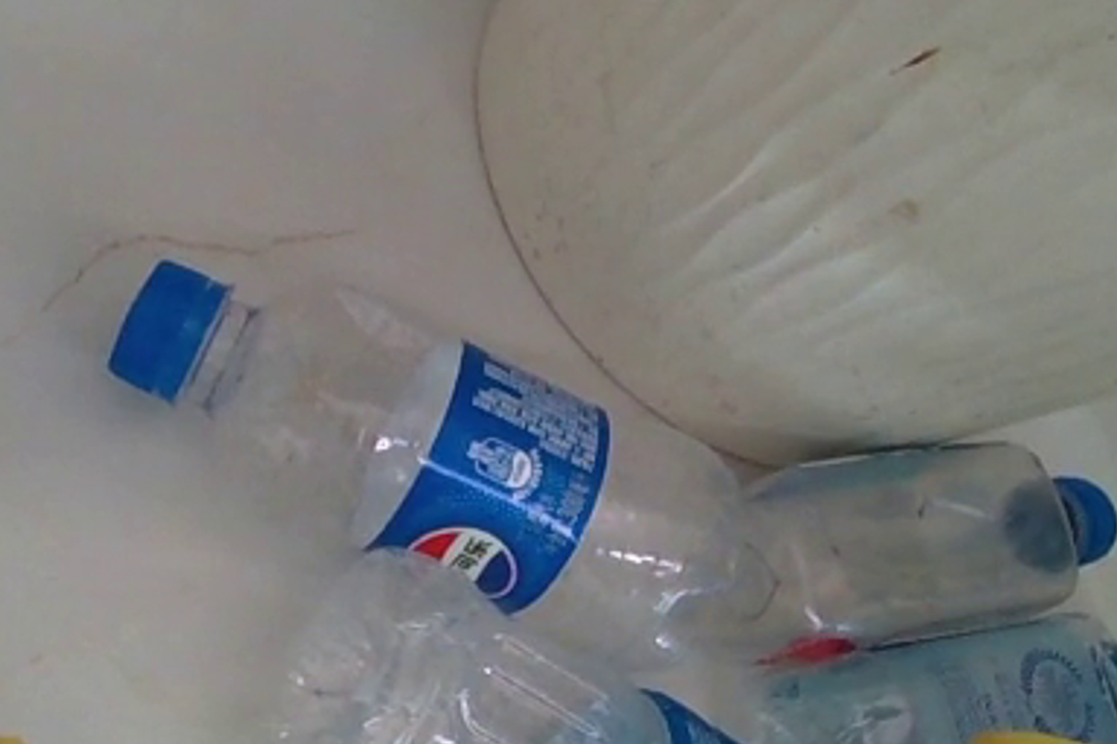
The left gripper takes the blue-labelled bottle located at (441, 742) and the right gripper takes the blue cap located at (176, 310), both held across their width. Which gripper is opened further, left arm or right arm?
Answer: left arm
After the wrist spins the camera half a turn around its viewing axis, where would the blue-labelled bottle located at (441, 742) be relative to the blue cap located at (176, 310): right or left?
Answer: left
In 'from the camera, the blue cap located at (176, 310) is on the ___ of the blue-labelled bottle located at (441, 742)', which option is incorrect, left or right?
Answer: right
